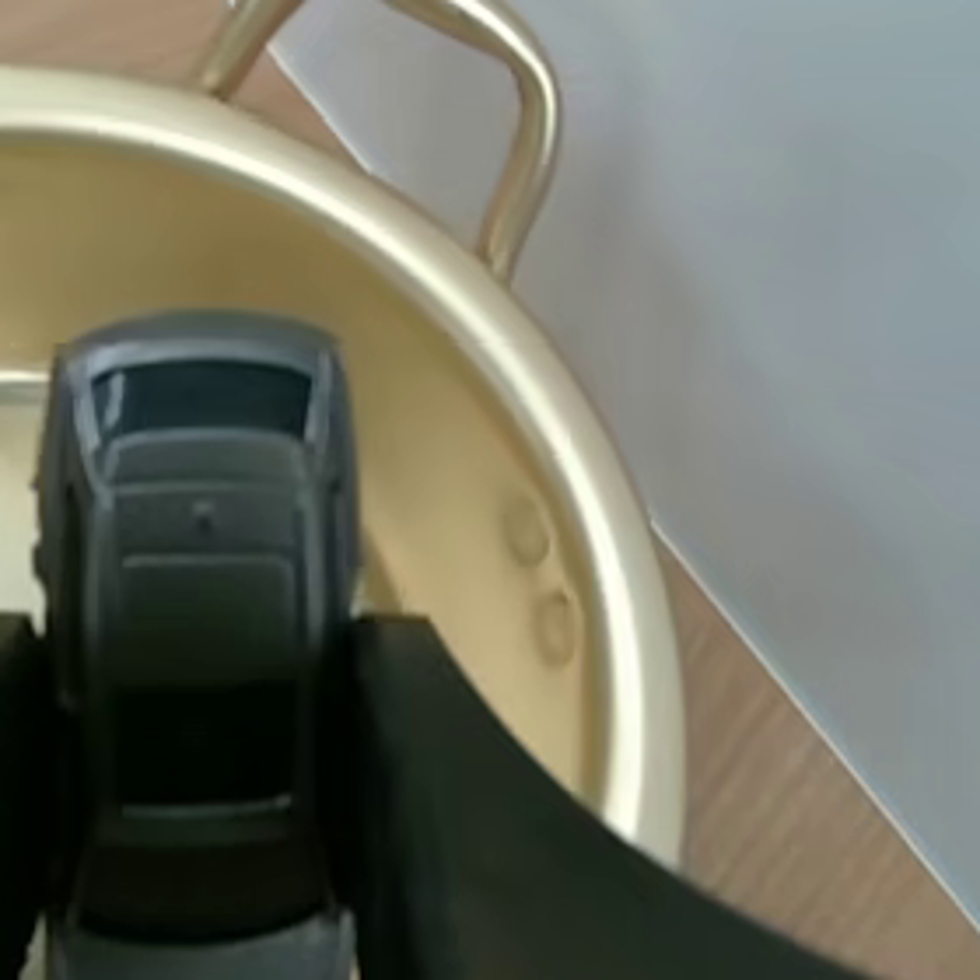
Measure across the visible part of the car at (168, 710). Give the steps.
Physical size ≈ 2.2 cm
Edges: (60, 713), (322, 707)
Apparent size = sqrt((322 - 60)^2 + (713 - 707)^2) = 262 px
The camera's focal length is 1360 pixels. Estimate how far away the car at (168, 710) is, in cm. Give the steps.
Distance from the camera = focal length * physical size / apparent size = 1360 * 2.2 / 262 = 11.4 cm
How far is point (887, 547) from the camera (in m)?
0.223
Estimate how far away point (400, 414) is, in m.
0.190
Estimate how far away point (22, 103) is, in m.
0.180
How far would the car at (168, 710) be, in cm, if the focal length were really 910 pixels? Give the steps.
Distance from the camera = focal length * physical size / apparent size = 910 * 2.2 / 262 = 7.6 cm
